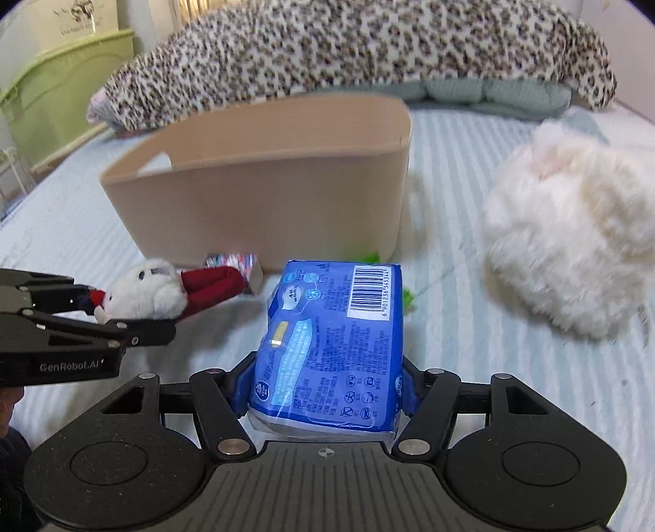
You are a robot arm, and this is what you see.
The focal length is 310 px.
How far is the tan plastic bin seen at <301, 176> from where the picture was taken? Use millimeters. 187 mm
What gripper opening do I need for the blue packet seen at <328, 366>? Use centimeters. 6 cm
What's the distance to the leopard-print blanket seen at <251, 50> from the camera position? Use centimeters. 53 cm
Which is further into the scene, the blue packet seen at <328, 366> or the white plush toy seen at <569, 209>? The white plush toy
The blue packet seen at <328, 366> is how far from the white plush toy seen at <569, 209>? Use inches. 8 in
